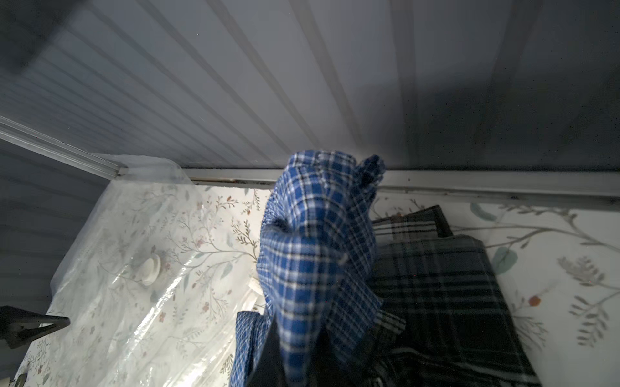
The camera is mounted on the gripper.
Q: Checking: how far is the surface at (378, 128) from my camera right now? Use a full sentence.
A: Relative to the camera, the surface at (378, 128) sits at a depth of 211 mm.
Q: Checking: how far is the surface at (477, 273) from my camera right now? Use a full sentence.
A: Relative to the camera, the surface at (477, 273) sits at a depth of 194 mm.
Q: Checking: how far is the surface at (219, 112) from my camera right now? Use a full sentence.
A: Relative to the camera, the surface at (219, 112) sits at a depth of 269 mm.
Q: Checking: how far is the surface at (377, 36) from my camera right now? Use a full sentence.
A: Relative to the camera, the surface at (377, 36) sits at a depth of 134 mm.
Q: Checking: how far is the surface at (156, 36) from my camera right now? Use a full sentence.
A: Relative to the camera, the surface at (156, 36) sits at a depth of 182 mm.
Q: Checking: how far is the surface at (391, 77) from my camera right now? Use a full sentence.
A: Relative to the camera, the surface at (391, 77) sits at a depth of 157 mm.
